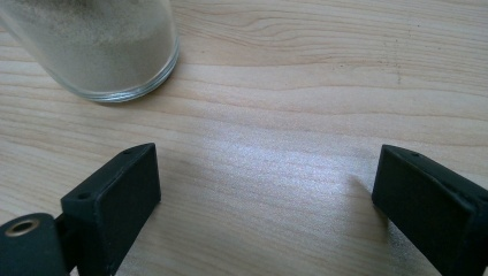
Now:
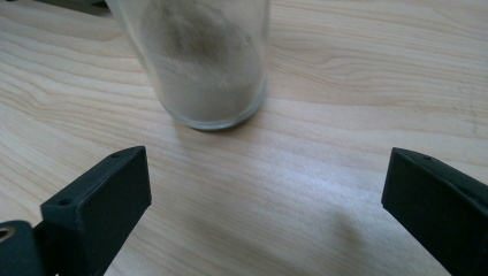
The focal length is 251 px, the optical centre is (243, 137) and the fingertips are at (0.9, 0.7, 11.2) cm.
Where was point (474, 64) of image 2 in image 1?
[398, 19]
